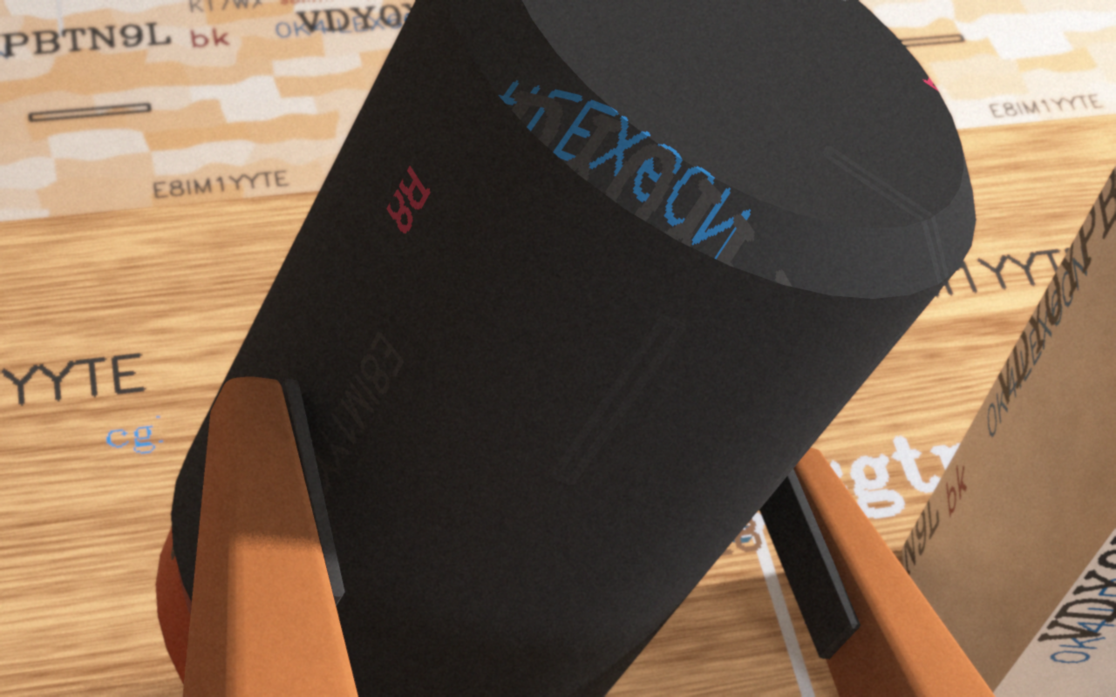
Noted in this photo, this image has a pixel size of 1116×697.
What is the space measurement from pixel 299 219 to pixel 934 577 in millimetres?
205

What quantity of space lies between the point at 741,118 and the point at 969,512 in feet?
0.748

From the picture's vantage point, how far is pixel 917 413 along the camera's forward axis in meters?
0.509

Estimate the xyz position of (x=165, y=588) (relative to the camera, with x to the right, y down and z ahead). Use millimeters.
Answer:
(-64, 39, 297)

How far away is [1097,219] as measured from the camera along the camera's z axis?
14.28 inches

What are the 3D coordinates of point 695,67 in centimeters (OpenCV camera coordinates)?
(1.7, -3.5, 22.7)

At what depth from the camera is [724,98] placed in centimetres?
22.5

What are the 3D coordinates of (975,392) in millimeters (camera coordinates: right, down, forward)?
(118, 12, 516)

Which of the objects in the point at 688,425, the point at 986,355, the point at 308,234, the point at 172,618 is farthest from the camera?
the point at 986,355

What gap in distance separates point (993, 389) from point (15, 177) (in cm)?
101.9

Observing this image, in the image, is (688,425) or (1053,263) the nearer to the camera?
(688,425)

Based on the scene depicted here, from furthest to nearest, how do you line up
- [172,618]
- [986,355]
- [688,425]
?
[986,355] → [172,618] → [688,425]

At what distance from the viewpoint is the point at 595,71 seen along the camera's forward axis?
0.215 m

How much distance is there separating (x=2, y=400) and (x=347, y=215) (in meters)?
0.267

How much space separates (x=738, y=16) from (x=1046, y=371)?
0.557ft

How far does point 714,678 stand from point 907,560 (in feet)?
0.204

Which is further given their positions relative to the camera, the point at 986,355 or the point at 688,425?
the point at 986,355

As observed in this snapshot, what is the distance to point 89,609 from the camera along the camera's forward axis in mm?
448

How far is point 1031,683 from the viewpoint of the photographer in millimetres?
396

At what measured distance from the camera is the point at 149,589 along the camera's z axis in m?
0.453

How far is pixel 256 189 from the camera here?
132.2cm

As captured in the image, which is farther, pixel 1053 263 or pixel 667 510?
pixel 1053 263

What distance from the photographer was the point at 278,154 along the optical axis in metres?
1.343
